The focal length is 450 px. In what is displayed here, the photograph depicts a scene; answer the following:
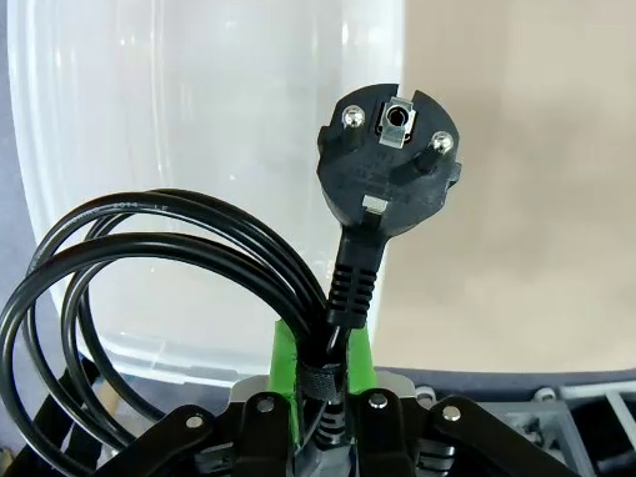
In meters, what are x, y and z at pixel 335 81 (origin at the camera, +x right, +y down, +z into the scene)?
(0.012, -0.110, 0.304)

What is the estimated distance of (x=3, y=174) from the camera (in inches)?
52.75

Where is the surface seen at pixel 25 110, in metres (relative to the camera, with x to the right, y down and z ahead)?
(-0.169, -0.073, 0.216)

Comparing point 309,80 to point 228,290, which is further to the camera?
point 228,290

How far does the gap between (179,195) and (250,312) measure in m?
0.24

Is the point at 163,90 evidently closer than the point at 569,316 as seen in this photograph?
Yes

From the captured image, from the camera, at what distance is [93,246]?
12.1 centimetres

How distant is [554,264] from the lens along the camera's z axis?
36.0 centimetres

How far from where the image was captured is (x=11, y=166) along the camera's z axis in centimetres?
132.5

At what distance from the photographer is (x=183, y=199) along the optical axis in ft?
0.43

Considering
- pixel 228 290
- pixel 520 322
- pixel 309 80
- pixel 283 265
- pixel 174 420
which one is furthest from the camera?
pixel 520 322

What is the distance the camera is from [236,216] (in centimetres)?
13.2

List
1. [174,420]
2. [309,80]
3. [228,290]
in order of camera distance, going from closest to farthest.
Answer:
[174,420], [309,80], [228,290]

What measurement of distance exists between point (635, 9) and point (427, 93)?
19.1 centimetres

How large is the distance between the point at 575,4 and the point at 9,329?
0.38 metres

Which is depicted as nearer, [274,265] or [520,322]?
[274,265]

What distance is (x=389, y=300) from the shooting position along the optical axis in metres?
0.39

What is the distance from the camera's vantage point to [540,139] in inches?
12.40

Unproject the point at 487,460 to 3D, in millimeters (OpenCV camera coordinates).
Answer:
(37, 48, 85)

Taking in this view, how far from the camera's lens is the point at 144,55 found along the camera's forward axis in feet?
0.97

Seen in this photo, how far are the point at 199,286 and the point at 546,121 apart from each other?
1.004ft

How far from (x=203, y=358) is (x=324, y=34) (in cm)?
24.2

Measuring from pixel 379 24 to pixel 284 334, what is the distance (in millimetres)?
241
